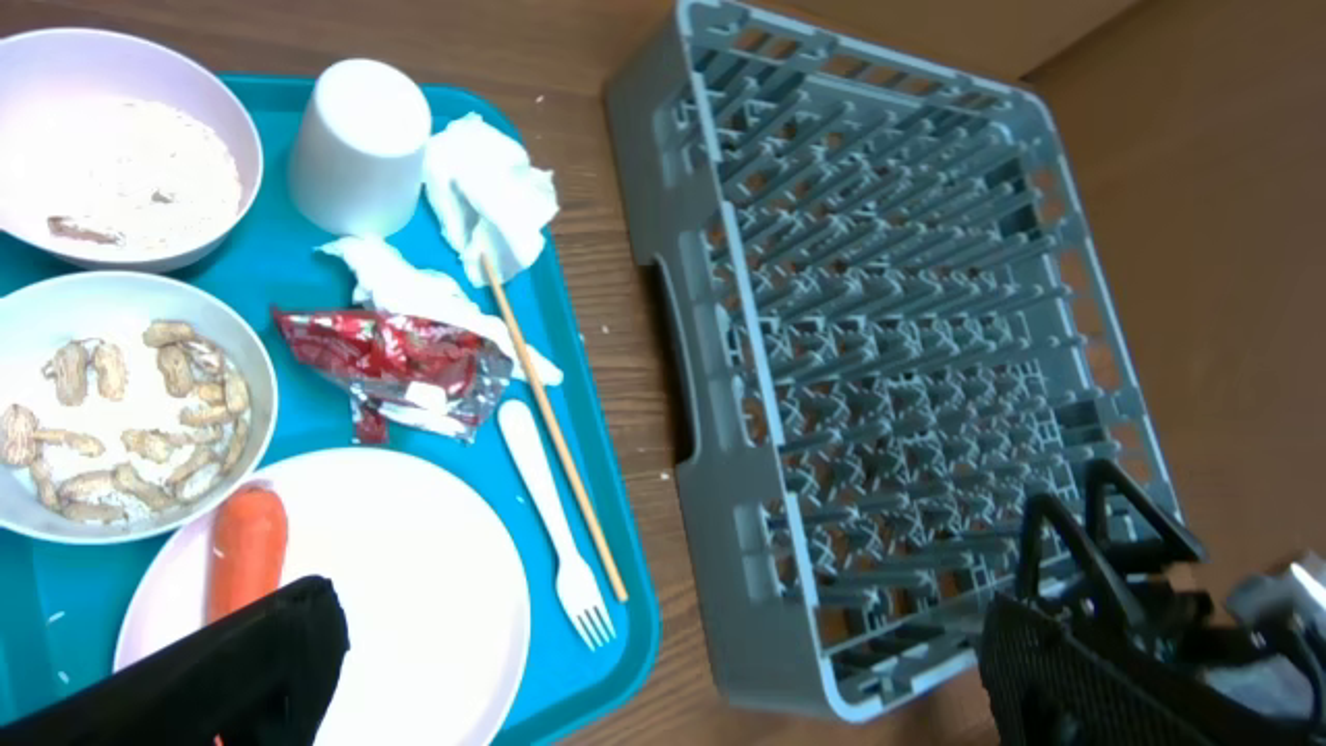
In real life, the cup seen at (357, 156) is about 0.10 m long.
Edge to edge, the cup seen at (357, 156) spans 0.06 m.
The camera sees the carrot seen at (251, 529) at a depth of 0.31 m.
